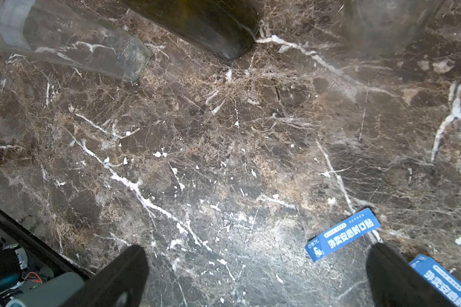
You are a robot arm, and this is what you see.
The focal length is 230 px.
Q1. Left or right of the claw is the label seen at [16, 13]?
[A] left
[B] right
A1. [A]

Q2. Tell me how far into the scene the label seen at [16, 13] sits, measured from the camera.
[A] 5.5 inches
[B] 8.6 inches
A2. [B]

